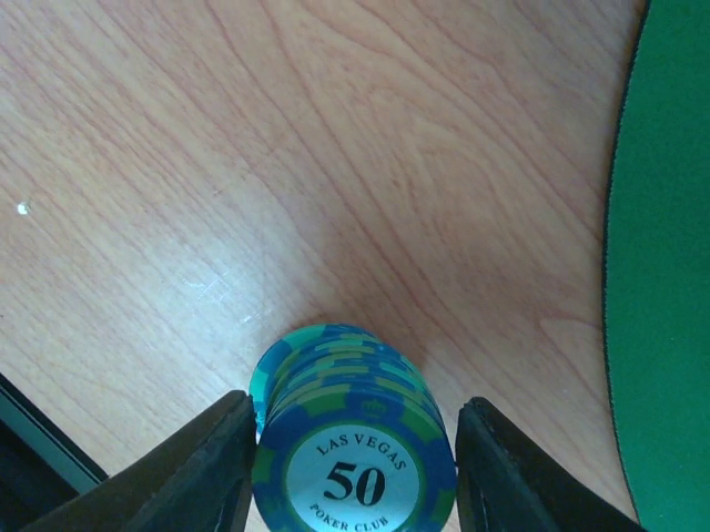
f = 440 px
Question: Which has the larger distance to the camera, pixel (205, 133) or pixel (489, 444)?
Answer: pixel (205, 133)

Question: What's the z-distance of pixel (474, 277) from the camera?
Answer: approximately 4.5 inches

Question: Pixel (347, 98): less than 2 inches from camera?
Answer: nope

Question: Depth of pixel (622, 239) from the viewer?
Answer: approximately 4.3 inches

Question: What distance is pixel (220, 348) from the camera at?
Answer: approximately 4.7 inches

